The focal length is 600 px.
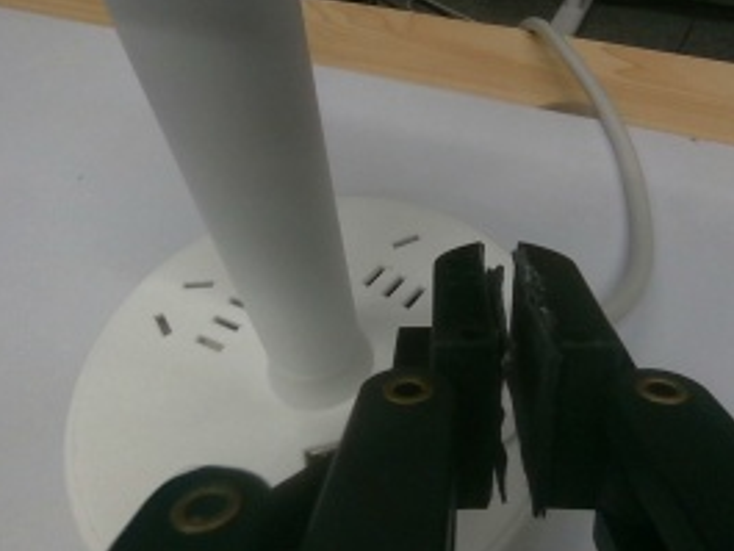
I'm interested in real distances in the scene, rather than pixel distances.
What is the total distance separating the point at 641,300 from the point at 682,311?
0.042ft

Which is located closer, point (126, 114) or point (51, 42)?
point (126, 114)

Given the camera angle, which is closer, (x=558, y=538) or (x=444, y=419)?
(x=444, y=419)

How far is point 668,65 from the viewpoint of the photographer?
29.7cm

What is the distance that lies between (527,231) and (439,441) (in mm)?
155

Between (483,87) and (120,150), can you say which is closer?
(120,150)

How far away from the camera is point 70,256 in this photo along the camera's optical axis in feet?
0.716

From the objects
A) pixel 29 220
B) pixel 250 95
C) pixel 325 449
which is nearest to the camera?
pixel 250 95

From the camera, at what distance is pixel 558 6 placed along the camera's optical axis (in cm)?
160.9

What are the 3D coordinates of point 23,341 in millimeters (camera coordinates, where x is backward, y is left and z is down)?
(-196, 103, 20)

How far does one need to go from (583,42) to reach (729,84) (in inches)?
3.13

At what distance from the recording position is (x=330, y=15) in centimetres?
35.6

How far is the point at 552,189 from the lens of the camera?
8.51 inches

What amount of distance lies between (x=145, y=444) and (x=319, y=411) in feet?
0.124

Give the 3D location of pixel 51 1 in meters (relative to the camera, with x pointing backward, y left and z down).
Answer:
(-0.379, 0.186, -0.164)

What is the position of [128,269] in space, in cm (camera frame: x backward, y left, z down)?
(-21.1, 7.8, -0.2)

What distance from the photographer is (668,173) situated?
0.215m

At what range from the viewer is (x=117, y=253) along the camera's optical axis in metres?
0.217

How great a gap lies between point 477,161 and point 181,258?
0.117 meters

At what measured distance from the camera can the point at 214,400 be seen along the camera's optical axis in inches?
5.55

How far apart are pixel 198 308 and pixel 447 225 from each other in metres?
0.070

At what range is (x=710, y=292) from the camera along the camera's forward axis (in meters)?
0.180

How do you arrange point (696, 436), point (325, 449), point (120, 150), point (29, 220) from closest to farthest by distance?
1. point (696, 436)
2. point (325, 449)
3. point (29, 220)
4. point (120, 150)
